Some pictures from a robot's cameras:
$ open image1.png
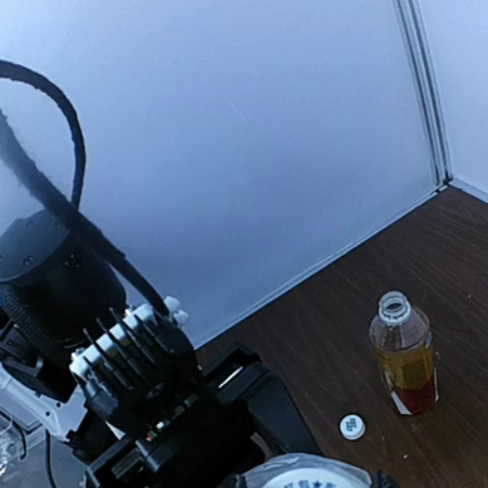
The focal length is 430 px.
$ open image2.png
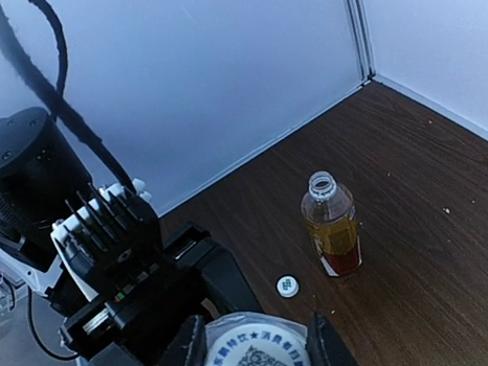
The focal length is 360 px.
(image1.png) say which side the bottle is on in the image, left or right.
right
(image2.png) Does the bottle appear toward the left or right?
right
